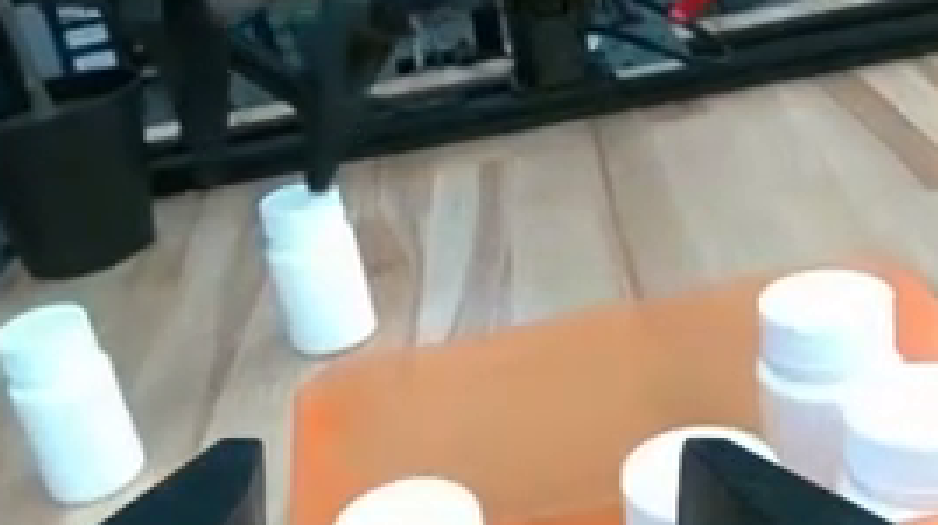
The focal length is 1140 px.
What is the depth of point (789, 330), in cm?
27.8
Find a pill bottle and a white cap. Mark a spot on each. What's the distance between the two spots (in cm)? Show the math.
Pill bottle: at (929, 411), depth ~ 26.1 cm
White cap: at (827, 309), depth ~ 27.7 cm
Gap across the image ~ 2.9 cm
Depth gap = 27.7 - 26.1 = 1.6 cm
Straight-line distance = sqrt(gap across the image**2 + depth gap**2) = sqrt(2.9**2 + 1.6**2) = 3.3 cm
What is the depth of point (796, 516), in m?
0.087
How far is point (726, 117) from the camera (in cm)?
68.0
